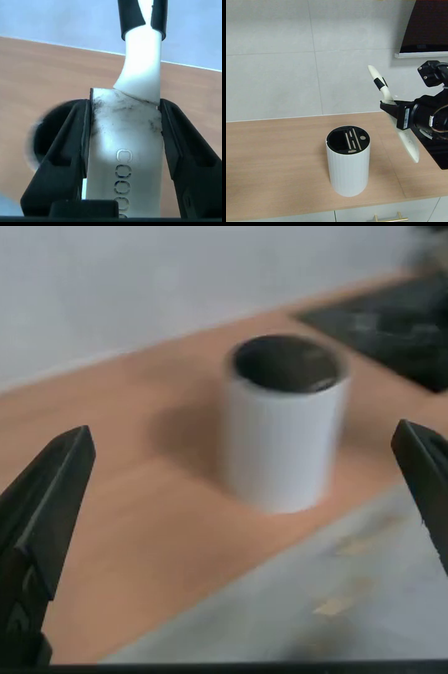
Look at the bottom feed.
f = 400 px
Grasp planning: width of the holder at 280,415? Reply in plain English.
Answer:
My estimate is 0.137 m.
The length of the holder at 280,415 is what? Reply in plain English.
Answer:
Roughly 0.231 m.
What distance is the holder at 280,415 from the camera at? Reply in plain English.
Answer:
Depth: 0.433 m.
